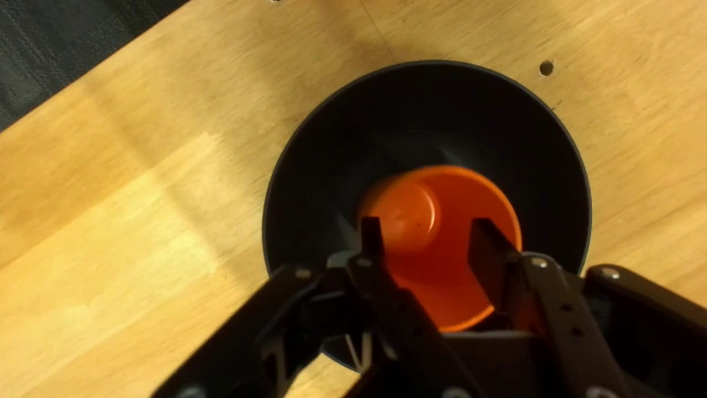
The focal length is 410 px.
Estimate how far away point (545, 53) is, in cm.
26.3
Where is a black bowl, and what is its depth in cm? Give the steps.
Position in the image: (428, 112)
Edge pixels: (276, 166), (583, 167)
Apparent size = sqrt((583 - 276)^2 + (167 - 166)^2) = 307 px
Real size: about 17.4 cm
Distance from the camera = focal length * real size / apparent size = 410 * 17.4 / 307 = 23.2 cm
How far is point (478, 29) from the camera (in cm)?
25.9
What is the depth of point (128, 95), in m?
0.256
